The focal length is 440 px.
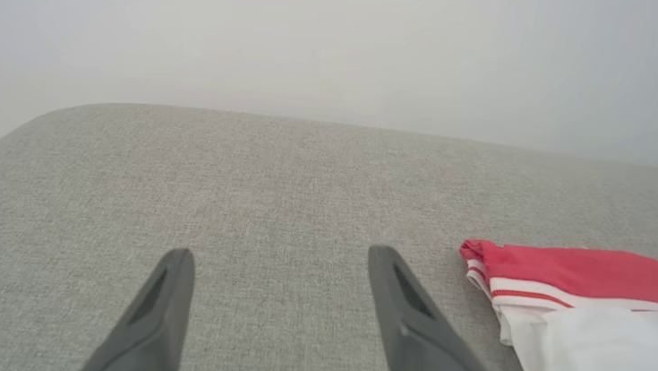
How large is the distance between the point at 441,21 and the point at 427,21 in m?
0.018

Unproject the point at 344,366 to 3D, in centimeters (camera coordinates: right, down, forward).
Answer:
(0.8, 8.4, 20.6)

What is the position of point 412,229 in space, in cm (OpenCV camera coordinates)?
(5.4, 2.8, 29.0)

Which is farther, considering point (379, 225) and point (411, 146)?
point (411, 146)

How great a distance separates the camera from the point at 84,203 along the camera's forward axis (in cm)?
28.6

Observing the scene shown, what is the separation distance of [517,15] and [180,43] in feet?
1.423

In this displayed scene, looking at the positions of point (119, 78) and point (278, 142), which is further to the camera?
point (119, 78)

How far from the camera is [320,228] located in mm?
282

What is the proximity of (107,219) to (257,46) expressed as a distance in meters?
0.377

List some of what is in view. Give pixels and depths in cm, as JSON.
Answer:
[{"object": "jersey", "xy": [657, 361], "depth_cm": 19.4}]

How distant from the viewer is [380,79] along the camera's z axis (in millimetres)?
609

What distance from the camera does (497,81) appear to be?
0.612 m

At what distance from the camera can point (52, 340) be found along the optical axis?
200 mm

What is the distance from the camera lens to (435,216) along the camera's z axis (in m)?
0.305

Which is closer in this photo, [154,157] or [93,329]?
[93,329]

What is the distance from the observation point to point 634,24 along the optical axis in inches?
22.55

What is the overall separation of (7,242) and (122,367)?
24.6 centimetres

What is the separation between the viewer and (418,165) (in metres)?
0.368
